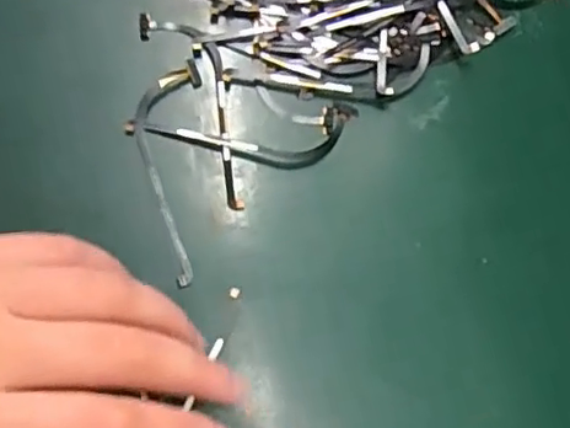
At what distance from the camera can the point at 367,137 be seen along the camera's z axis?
0.968ft

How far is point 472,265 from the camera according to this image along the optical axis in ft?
0.964

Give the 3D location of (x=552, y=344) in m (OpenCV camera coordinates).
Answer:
(0.103, 0.050, 0.292)

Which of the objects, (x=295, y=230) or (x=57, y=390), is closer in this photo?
(x=57, y=390)

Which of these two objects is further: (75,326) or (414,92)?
(414,92)

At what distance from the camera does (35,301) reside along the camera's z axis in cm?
21.1

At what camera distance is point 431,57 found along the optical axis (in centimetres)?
30.5

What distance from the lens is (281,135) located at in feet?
0.948

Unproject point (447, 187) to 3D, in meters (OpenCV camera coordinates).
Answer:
(0.064, -0.010, 0.296)

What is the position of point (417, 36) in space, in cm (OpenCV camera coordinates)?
(5.3, -7.1, 30.5)

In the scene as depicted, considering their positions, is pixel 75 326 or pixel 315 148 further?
pixel 315 148

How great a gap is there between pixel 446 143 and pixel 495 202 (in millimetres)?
30

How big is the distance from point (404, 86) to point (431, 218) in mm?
54

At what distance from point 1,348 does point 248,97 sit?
14.2cm

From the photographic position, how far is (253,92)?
0.298 metres

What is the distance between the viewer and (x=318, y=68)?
11.79 inches

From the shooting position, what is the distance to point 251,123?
0.292 m

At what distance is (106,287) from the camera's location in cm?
22.2

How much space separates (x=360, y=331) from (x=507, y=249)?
0.068 metres

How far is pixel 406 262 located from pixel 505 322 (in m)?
0.045

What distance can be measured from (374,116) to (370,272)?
0.062 meters
